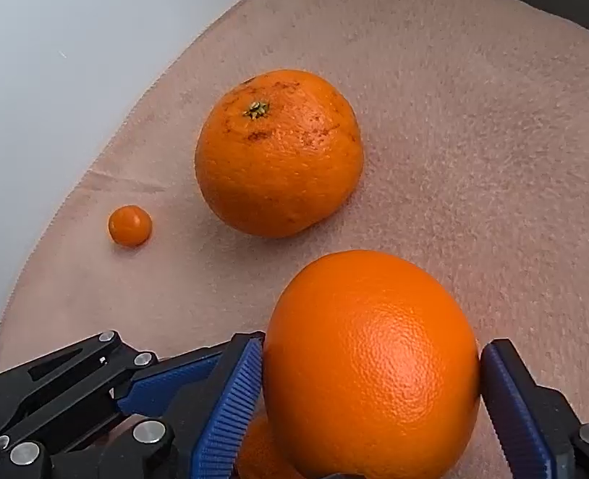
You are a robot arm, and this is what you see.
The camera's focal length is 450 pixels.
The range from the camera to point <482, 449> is 12 centimetres.
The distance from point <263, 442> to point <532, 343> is 10 centimetres.
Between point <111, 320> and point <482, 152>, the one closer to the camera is point <482, 152>.
